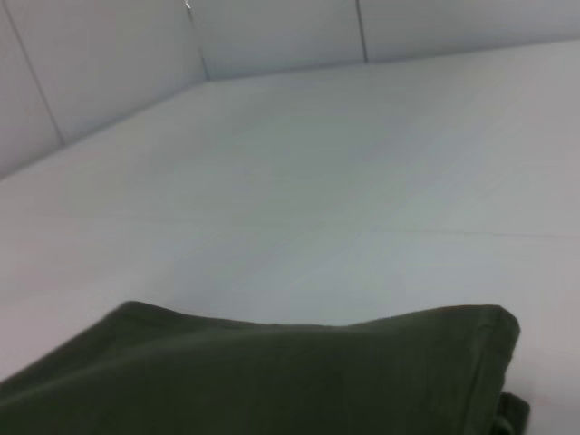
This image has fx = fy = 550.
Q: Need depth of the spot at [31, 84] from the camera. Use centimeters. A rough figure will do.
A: Around 90 cm.
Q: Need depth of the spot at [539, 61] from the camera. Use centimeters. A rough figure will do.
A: Around 76 cm.
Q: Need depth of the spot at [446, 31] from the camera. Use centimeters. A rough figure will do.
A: Around 89 cm.
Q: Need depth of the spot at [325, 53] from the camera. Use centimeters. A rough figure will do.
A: Around 103 cm.
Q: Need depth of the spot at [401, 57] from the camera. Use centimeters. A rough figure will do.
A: Around 96 cm.
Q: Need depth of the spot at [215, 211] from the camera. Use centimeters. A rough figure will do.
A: Around 53 cm.
